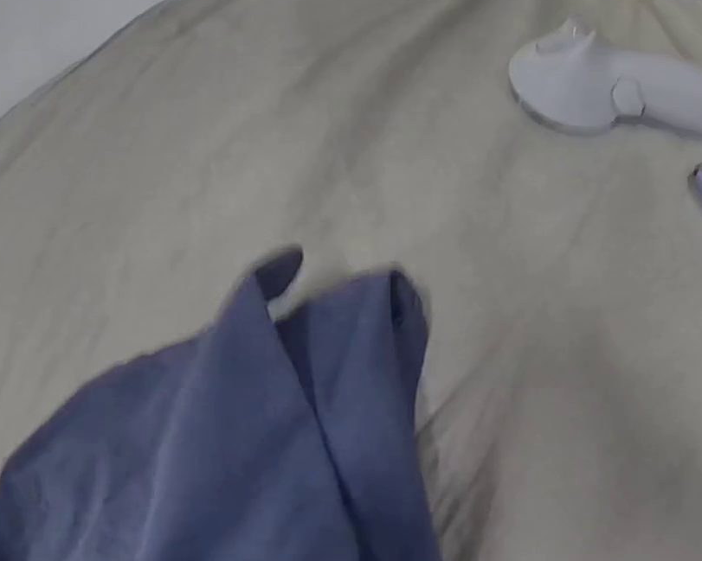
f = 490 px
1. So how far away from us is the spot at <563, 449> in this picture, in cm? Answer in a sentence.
The camera sees the spot at <563, 449> at a depth of 14.6 centimeters.
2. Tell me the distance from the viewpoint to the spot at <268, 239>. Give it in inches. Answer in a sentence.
From where the picture was taken, the spot at <268, 239> is about 10.2 inches away.
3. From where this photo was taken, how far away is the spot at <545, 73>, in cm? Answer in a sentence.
In camera coordinates, the spot at <545, 73> has a depth of 24.3 centimeters.
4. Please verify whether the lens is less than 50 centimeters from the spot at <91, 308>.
Yep
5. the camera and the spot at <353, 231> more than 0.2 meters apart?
Yep
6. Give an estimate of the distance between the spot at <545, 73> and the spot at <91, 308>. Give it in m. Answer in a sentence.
The spot at <91, 308> lies at a distance from the spot at <545, 73> of about 0.295 meters.
